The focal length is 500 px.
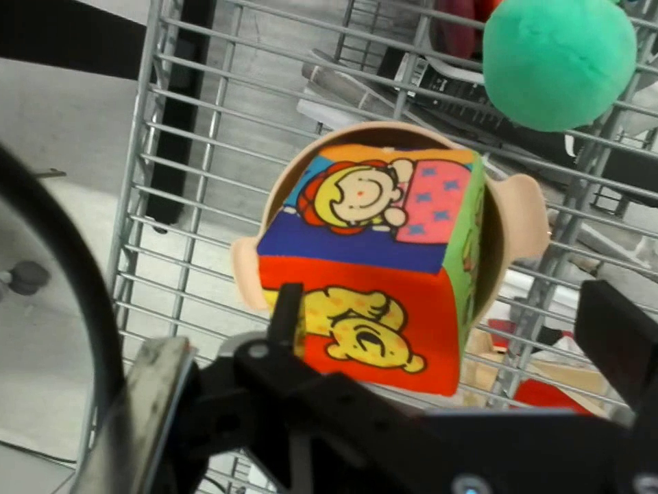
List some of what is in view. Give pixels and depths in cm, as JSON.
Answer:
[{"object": "round green ball", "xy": [559, 65], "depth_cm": 20.7}]

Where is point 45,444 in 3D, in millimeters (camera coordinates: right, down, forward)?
(-692, 485, 1273)

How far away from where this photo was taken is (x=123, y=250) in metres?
0.344

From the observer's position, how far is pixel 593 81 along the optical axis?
0.208m

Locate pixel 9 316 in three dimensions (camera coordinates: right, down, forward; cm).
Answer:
(-73.7, 16.2, 121.1)

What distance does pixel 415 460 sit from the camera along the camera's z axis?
73 millimetres

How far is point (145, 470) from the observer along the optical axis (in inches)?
2.96

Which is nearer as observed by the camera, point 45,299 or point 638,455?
point 638,455

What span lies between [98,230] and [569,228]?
103.5 cm

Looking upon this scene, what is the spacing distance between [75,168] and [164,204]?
231 millimetres

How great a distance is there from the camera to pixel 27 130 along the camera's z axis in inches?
42.96

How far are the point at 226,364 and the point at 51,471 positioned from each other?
4.598 ft

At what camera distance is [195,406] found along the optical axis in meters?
0.108

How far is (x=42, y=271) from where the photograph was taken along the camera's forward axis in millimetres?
1165

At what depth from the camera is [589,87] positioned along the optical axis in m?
0.210

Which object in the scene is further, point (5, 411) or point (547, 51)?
point (5, 411)

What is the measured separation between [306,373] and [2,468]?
4.753 feet
